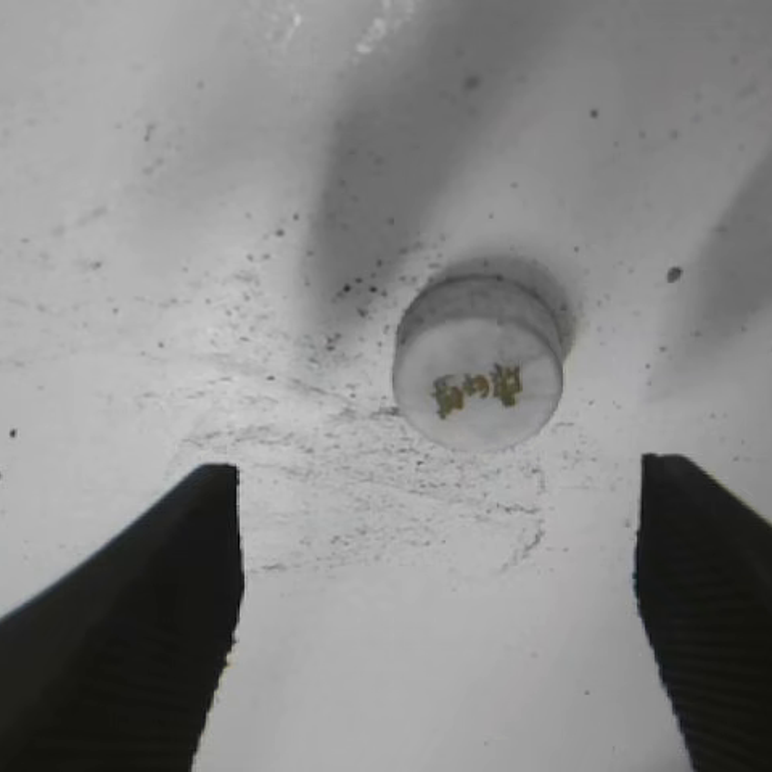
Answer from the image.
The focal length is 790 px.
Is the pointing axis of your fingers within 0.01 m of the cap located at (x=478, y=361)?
Nope.
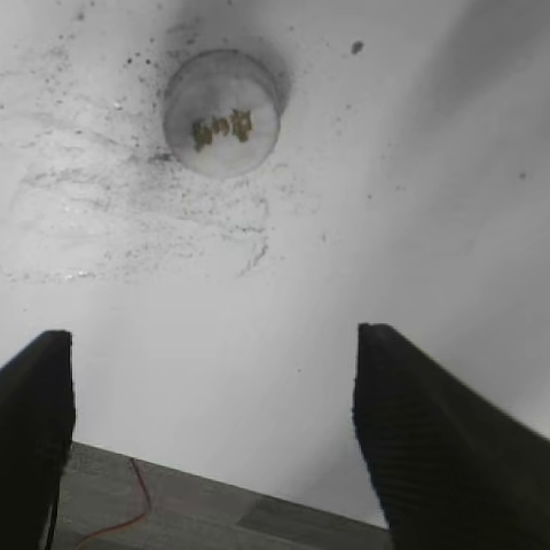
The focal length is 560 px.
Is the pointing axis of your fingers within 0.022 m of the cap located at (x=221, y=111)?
Nope.
